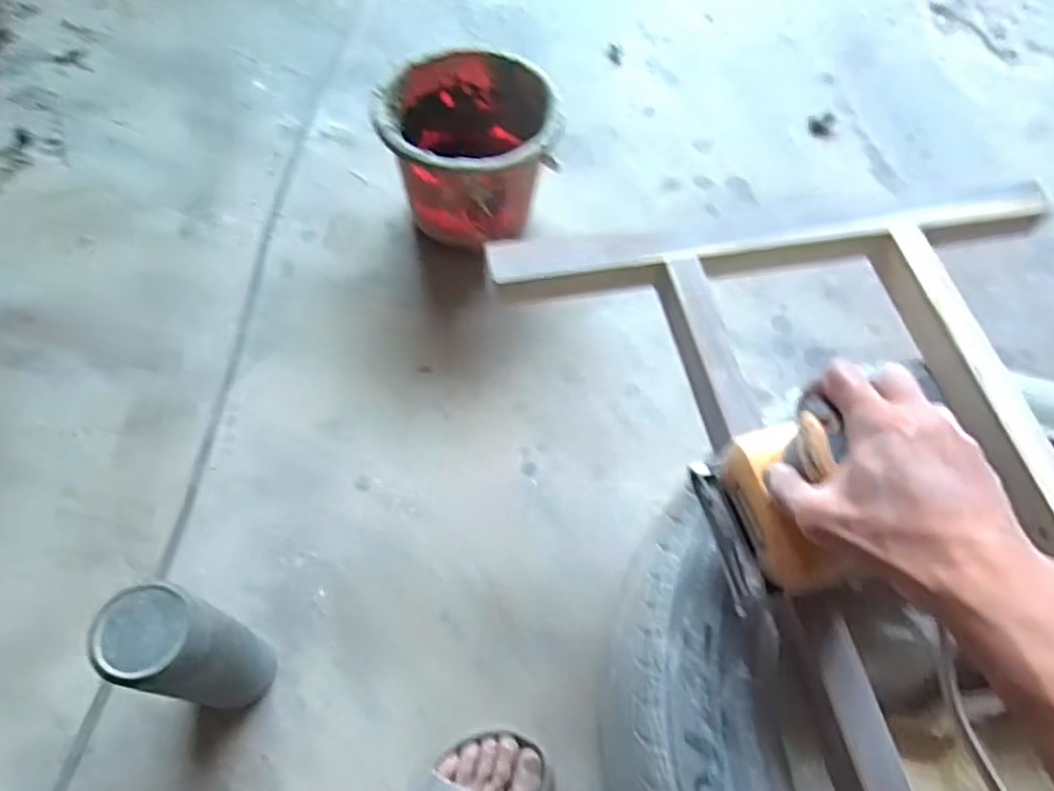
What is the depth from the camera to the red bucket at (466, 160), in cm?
86.2
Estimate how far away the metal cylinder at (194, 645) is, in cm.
54.0
